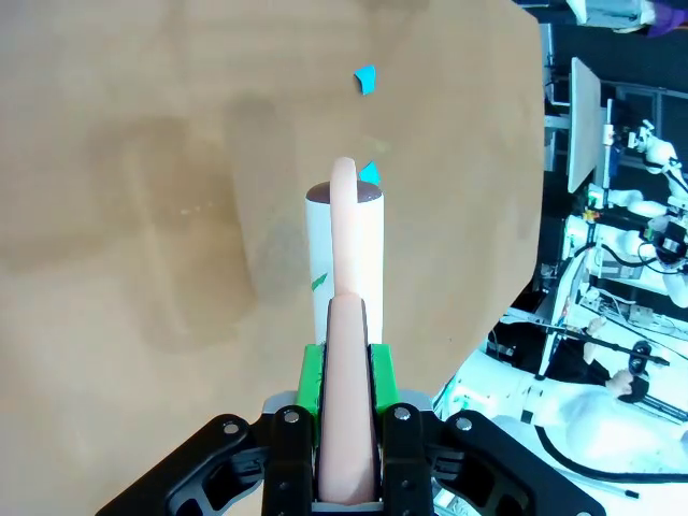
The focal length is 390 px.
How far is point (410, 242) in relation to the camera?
0.40m

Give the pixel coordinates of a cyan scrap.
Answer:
[371,173]

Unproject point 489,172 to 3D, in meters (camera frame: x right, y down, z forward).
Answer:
(0.212, -0.132, 0.528)

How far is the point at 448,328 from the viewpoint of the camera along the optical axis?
523mm

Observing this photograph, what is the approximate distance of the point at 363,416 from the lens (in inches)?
4.09

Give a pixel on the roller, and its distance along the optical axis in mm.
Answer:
(344,253), 153 mm

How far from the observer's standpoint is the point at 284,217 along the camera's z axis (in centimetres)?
26.6

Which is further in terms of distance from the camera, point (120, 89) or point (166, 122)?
point (166, 122)

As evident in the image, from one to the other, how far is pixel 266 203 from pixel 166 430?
0.544ft

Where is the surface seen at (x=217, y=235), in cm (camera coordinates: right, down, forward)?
(-7.7, -1.7, 23.0)

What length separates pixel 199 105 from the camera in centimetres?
20.0

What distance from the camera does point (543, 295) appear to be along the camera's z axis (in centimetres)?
186.5

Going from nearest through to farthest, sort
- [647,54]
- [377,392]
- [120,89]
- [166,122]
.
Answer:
[377,392]
[120,89]
[166,122]
[647,54]

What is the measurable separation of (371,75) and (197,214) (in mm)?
188

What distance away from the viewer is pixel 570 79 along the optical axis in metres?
1.31

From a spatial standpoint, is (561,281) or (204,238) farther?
(561,281)

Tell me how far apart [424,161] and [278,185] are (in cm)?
18.9

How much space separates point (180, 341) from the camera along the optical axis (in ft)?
0.73

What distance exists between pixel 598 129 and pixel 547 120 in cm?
82.1
